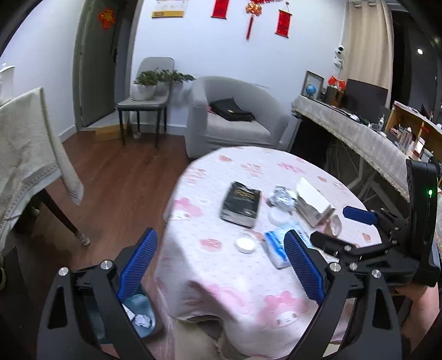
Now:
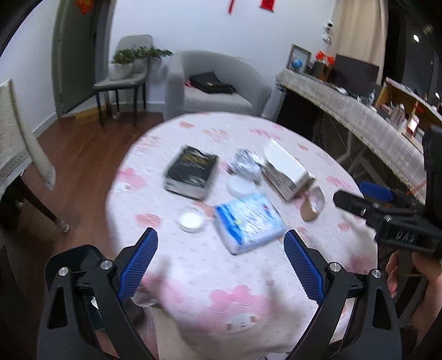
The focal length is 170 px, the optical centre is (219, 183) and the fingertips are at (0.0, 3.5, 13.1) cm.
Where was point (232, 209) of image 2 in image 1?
[277, 234]
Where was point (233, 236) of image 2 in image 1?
[279, 255]
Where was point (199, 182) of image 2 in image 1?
[251, 213]
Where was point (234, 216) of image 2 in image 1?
[279, 240]
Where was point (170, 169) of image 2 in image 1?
[225, 202]
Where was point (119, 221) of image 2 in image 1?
[184, 245]
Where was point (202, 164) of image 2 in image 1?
[250, 198]
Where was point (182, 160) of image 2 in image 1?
[235, 194]
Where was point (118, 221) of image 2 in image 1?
[183, 245]
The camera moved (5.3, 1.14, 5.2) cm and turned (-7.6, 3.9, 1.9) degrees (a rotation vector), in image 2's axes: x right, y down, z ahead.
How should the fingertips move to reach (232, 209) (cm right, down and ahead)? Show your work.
Same point in image 1: (277, 234)
Lens distortion: too large to triangulate
Estimated depth ≈ 17.9 cm
Right of the camera = (x - centre x) × depth / focal length = (232 - 219) × 17.9 / 170 = 1.4 cm
Down from the camera = (y - centre y) × depth / focal length = (209 - 183) × 17.9 / 170 = 2.7 cm
From the fingertips = (right, down, depth) - fingertips = (1.4, 2.7, 17.9) - (0.0, 3.5, 13.1) = (1.4, -0.8, 4.8) cm
If I closed now, would that point be between the fingertips? no
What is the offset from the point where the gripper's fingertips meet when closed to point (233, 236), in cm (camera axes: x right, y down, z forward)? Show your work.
Same point in image 1: (279, 255)
Lens distortion: too large to triangulate
Estimated depth ≈ 15.9 cm
Right of the camera = (x - centre x) × depth / focal length = (233 - 219) × 15.9 / 170 = 1.3 cm
Down from the camera = (y - centre y) × depth / focal length = (236 - 183) × 15.9 / 170 = 5.0 cm
From the fingertips = (right, down, depth) - fingertips = (1.3, 5.0, 15.9) - (0.0, 3.5, 13.1) = (1.3, 1.5, 2.8) cm
If I closed now, would that point be between the fingertips? no
